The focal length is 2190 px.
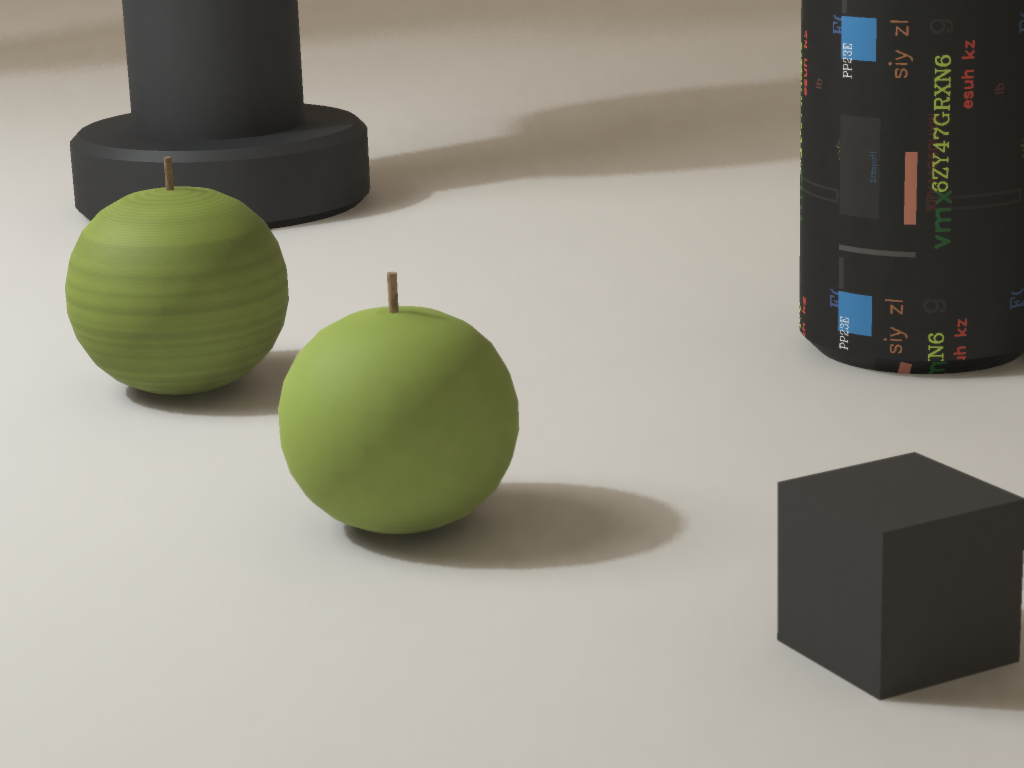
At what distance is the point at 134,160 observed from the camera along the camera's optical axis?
90.2 cm

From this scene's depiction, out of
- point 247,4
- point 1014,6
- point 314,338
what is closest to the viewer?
point 314,338

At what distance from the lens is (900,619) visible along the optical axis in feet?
1.492

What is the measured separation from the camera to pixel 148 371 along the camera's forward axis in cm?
66.3

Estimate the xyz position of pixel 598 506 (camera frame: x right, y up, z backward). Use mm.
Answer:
(23, -32, -577)

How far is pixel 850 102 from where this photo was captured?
664 mm

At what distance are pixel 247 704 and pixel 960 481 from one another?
6.32 inches

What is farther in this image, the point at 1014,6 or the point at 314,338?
the point at 1014,6

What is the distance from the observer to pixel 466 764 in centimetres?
43.5

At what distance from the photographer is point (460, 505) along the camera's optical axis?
21.51 inches

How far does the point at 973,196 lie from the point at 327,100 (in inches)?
24.67

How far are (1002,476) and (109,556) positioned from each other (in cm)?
23.7

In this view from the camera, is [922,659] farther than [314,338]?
No

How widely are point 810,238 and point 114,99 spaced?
0.661m

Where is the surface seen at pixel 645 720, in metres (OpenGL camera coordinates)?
(0.028, -0.069, -0.452)

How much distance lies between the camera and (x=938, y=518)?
1.488 feet

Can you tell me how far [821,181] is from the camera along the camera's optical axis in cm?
68.1
